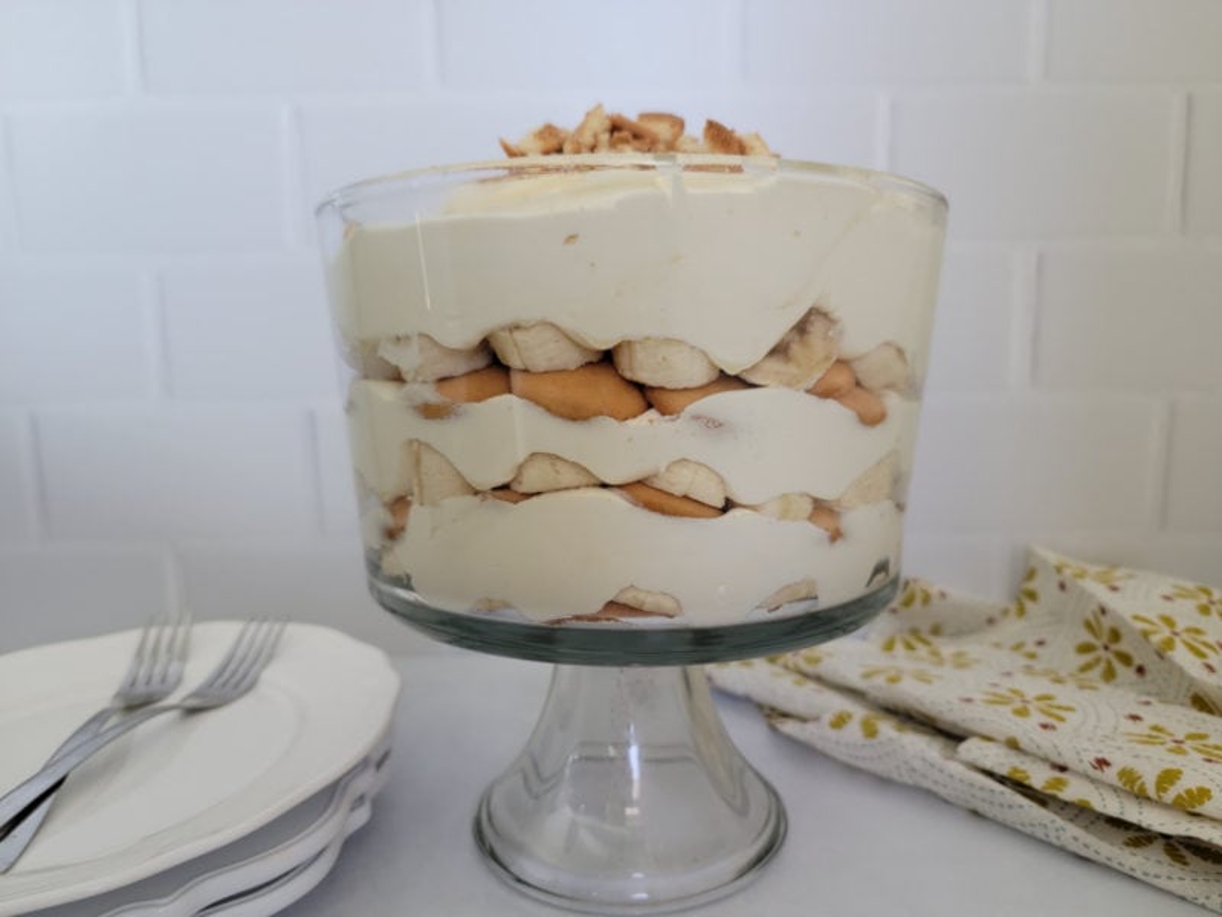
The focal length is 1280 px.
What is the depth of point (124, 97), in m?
0.72
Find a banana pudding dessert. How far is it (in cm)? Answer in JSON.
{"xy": [636, 378], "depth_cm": 39.7}
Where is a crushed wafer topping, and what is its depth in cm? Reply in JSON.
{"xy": [636, 136], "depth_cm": 48.1}
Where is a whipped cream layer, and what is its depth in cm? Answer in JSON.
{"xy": [649, 260], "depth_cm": 39.0}
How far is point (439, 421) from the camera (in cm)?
42.1
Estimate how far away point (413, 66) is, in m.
0.72
